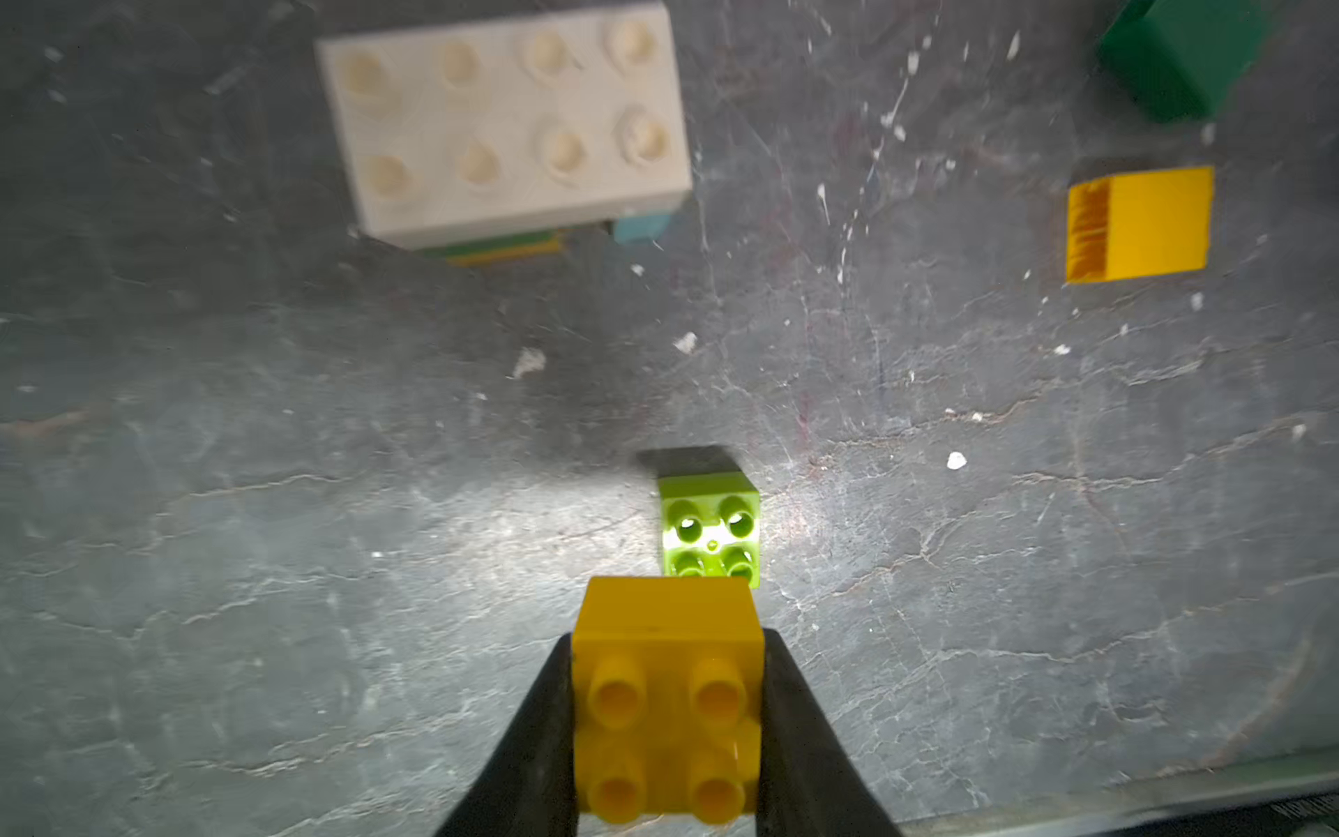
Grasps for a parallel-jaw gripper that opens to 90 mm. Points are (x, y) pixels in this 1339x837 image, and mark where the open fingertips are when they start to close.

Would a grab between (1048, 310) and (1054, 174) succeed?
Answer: No

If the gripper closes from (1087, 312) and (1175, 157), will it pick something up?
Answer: Yes

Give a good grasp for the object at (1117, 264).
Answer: [[1123, 155], [1124, 299]]

